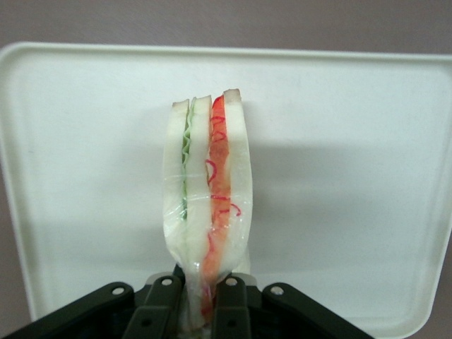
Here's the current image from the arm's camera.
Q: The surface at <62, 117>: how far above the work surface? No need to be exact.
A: Its height is 0mm.
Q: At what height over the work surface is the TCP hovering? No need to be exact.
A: The drop is 81mm.
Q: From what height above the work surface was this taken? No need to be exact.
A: It's 227mm up.
